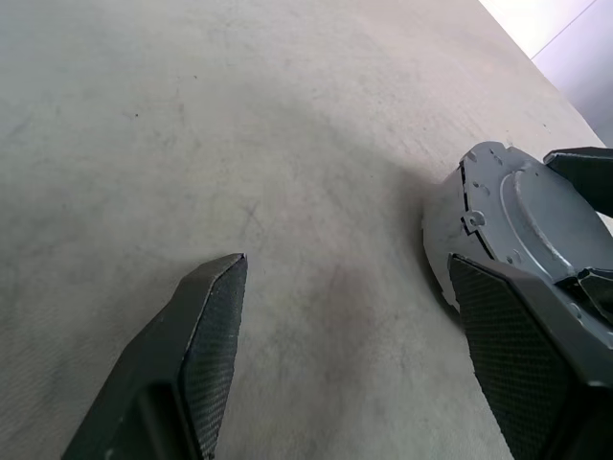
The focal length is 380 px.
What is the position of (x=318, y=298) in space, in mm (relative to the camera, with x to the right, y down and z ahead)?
(3, 19, 111)

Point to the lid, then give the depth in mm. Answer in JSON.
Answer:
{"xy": [532, 215], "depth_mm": 133}

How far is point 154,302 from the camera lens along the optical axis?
0.087 m

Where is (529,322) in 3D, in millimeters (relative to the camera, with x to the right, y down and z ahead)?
(39, 16, 66)

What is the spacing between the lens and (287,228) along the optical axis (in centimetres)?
12.0

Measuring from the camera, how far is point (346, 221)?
136 mm

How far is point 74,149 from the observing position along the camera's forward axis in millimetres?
98

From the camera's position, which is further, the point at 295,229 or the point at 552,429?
the point at 295,229

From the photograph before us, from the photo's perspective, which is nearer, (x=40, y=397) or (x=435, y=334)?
(x=40, y=397)

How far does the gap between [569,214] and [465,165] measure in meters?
0.051

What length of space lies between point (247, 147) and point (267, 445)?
9.2 cm

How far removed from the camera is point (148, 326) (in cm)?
7.0

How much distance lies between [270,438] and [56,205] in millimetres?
74

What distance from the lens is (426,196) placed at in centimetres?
17.6

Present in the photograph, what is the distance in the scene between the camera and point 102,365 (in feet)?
0.246

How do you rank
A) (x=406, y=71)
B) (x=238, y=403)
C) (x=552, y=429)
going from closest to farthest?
1. (x=552, y=429)
2. (x=238, y=403)
3. (x=406, y=71)

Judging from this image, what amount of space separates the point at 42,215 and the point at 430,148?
18.2 centimetres

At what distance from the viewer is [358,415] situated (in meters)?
0.098
